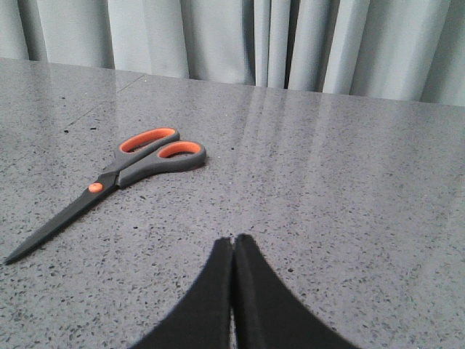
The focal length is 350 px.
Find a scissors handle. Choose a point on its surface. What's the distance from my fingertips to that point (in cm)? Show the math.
Where the fingertips would meet: pixel (237, 263), depth ≈ 11.7 cm
Scissors handle: pixel (162, 160), depth ≈ 31.3 cm
Forward = object depth - fingertip depth = 31.3 - 11.7 = 19.6 cm
Right of the fingertips ≈ -6.5 cm
Down from the fingertips ≈ -3.8 cm
Total distance = sqrt(forward^2 + right^2 + down^2) = sqrt(19.6^2 + (-6.5)^2 + (-3.8)^2) = 21.0 cm
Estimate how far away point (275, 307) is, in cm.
7.3
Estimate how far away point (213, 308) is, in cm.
7.4
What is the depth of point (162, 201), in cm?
27.7
